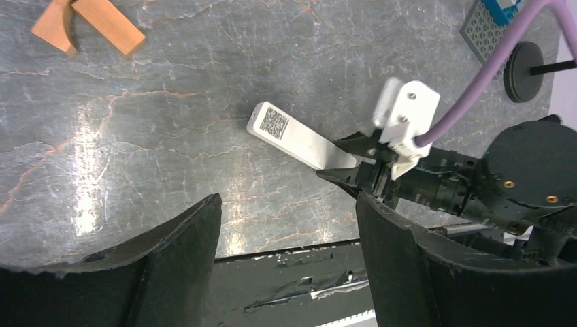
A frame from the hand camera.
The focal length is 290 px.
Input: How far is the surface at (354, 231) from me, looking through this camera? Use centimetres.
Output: Around 42.5 centimetres.
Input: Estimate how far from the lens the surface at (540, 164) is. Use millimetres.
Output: 175 millimetres or so.
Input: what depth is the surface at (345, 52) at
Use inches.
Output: It's about 15.0 inches away.
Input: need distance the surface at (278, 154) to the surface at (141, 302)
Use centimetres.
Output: I get 29.0 centimetres.
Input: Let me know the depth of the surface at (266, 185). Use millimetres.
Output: The depth is 352 millimetres.
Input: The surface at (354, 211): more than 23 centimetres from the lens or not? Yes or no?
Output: Yes
